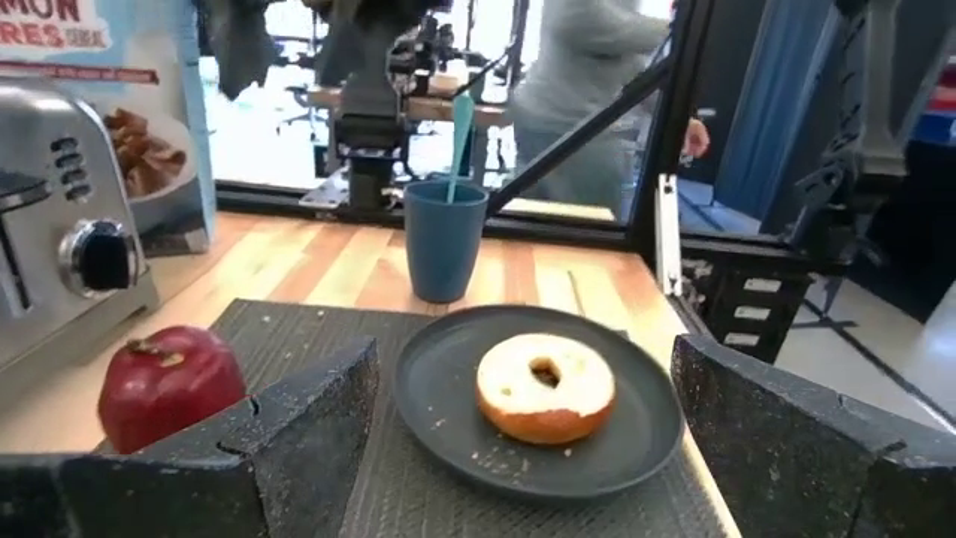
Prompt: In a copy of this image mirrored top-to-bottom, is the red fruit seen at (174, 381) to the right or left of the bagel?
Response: left

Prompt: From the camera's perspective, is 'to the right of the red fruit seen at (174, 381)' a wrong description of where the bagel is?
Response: no

